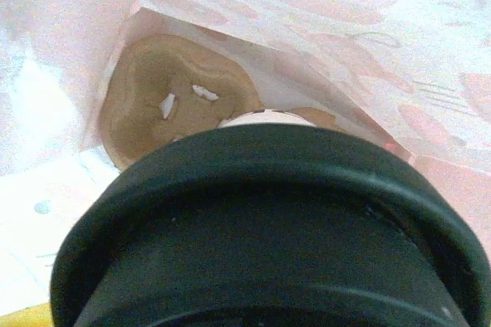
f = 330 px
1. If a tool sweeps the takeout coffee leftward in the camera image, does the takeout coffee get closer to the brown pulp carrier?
yes
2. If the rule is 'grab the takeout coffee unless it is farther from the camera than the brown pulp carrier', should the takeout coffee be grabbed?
yes
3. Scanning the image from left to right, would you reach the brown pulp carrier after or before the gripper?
before
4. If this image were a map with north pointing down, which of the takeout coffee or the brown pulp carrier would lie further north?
the takeout coffee
